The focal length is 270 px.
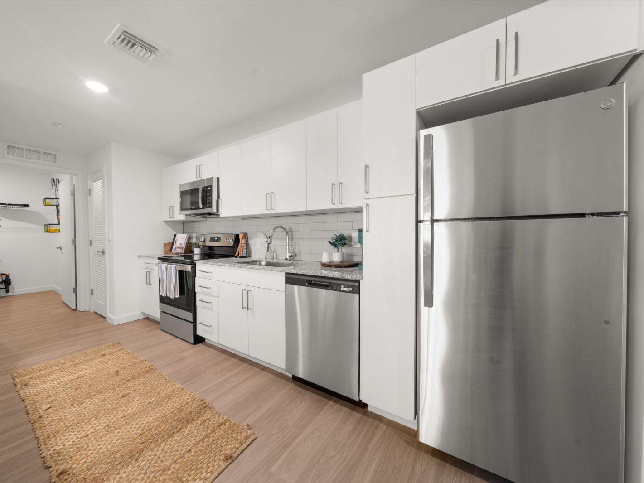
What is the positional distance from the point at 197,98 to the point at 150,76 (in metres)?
0.43

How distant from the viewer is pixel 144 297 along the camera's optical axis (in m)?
3.66

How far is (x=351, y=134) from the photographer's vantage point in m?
2.20

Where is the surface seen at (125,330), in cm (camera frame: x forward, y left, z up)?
(331, 255, -114)

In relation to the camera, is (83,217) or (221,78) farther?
(83,217)

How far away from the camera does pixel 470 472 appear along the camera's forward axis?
4.71 feet

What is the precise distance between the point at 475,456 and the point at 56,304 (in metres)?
6.45

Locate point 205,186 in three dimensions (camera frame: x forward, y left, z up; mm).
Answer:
(3284, 1478, 697)

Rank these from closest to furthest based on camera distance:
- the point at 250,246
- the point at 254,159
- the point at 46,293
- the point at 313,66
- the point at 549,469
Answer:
1. the point at 549,469
2. the point at 313,66
3. the point at 254,159
4. the point at 250,246
5. the point at 46,293

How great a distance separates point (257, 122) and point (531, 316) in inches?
116

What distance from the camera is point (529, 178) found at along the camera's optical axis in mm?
1244

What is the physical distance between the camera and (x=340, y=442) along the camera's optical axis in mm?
1587

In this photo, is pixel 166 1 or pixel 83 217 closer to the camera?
pixel 166 1

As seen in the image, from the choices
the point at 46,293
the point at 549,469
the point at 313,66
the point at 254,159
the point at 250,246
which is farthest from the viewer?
the point at 46,293

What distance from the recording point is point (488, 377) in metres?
1.32

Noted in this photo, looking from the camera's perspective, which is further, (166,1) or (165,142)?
(165,142)

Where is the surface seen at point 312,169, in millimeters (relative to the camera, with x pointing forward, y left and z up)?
(2422, 96, 657)

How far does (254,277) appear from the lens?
7.83 feet

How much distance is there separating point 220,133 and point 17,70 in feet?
5.69

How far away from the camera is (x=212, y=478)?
129 centimetres

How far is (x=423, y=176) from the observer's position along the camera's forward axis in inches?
57.8

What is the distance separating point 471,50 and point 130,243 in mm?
4287

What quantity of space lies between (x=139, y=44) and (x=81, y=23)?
0.96 ft
